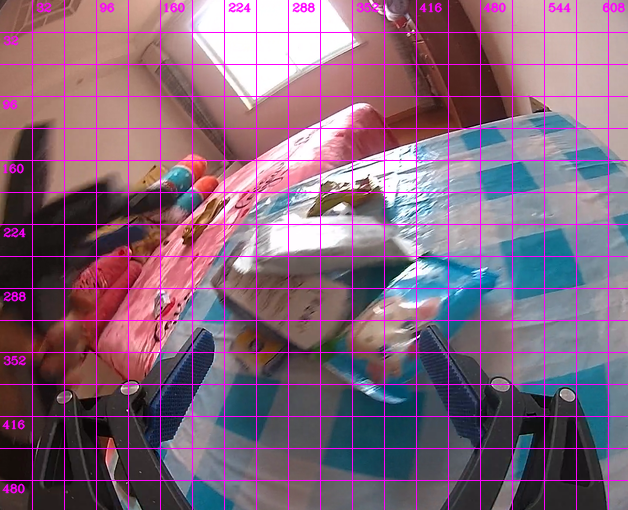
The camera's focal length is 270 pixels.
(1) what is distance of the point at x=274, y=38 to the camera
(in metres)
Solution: 2.08 metres
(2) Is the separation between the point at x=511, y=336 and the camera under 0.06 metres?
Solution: no
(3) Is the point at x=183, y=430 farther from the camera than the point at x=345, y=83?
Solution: no
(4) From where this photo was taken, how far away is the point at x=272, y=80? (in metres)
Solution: 2.46 metres
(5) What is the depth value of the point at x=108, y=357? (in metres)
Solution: 1.05 metres
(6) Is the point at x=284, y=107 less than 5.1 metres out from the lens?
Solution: yes
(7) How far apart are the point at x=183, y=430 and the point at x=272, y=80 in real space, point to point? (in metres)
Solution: 3.08 metres
